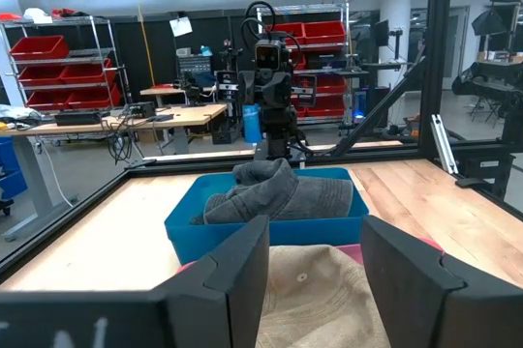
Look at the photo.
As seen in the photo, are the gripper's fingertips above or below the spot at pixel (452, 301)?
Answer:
above
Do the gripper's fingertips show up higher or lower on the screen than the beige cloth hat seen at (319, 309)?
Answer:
higher
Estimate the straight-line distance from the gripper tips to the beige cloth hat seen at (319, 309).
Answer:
roughly 17.6 cm
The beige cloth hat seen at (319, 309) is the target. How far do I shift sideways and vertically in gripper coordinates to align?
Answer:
1.5 cm to the right; 13.7 cm down
